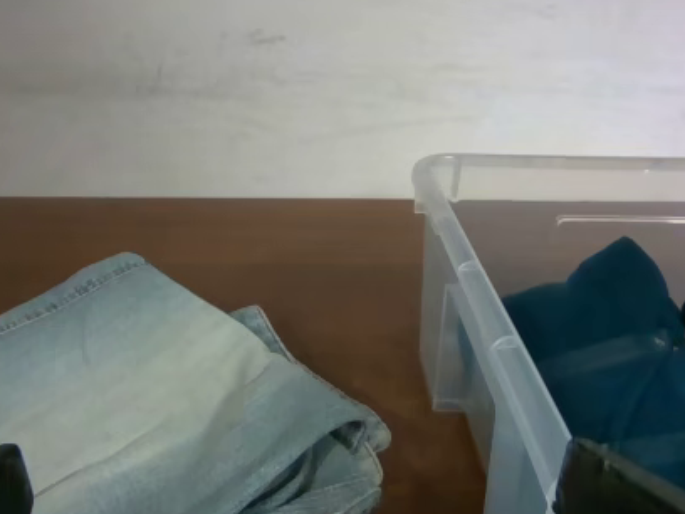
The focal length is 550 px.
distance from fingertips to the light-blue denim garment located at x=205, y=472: 16.4 centimeters
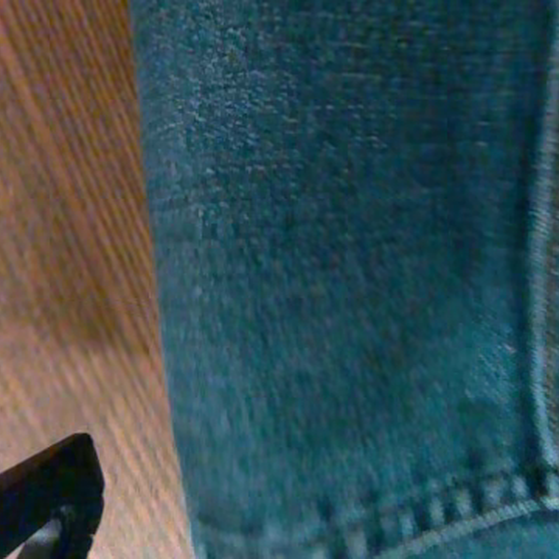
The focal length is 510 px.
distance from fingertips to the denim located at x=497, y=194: 5.9 centimeters
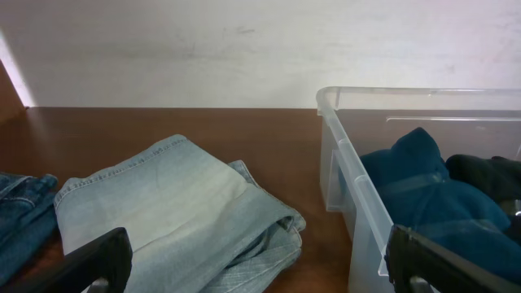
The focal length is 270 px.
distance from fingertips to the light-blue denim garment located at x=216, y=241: 16.5 centimeters
